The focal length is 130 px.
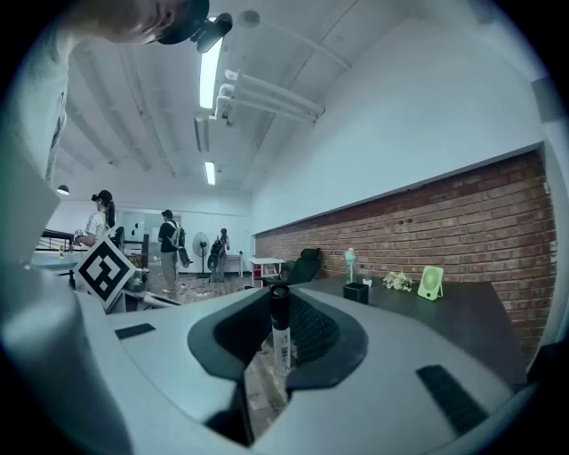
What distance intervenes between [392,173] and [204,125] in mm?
2518

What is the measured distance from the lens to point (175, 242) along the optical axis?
7.934 ft

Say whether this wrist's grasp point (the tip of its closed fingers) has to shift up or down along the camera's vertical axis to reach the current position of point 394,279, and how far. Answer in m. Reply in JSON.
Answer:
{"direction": "down", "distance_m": 0.308}

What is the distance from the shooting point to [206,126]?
167.1cm

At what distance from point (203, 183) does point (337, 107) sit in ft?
16.493

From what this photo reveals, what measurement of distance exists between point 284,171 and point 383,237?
217.3 cm

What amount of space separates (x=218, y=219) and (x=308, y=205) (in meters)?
3.999

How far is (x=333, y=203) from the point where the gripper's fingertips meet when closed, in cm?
141.7

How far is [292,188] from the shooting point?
2.276 meters

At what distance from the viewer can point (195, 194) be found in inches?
175.16

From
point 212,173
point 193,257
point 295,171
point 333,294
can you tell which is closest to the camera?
point 333,294

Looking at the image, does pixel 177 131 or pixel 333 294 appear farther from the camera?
pixel 177 131

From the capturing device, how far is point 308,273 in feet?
5.009

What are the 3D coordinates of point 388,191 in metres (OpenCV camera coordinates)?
(0.790, -0.251, 0.860)

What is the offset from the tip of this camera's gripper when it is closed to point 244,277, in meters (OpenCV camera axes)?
(-1.281, 1.654, 3.933)

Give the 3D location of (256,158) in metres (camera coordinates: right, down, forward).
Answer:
(-0.716, -1.698, 3.220)

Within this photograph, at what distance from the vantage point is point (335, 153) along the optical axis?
4.447 feet

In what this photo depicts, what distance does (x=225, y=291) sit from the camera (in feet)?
9.029

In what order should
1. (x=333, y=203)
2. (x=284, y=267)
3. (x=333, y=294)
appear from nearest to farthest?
1. (x=333, y=294)
2. (x=333, y=203)
3. (x=284, y=267)

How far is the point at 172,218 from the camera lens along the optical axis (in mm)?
2566

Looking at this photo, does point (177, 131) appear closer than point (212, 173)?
Yes

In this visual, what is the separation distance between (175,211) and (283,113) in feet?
15.784

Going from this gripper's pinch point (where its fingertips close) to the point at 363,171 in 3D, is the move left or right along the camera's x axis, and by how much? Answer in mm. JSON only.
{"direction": "right", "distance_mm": 712}

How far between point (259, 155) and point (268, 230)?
74.79 inches

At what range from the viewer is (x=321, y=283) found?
3.320 feet

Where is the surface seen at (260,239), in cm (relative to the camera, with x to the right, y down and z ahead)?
(-82.8, 51.3, 451.6)

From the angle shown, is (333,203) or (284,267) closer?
(333,203)
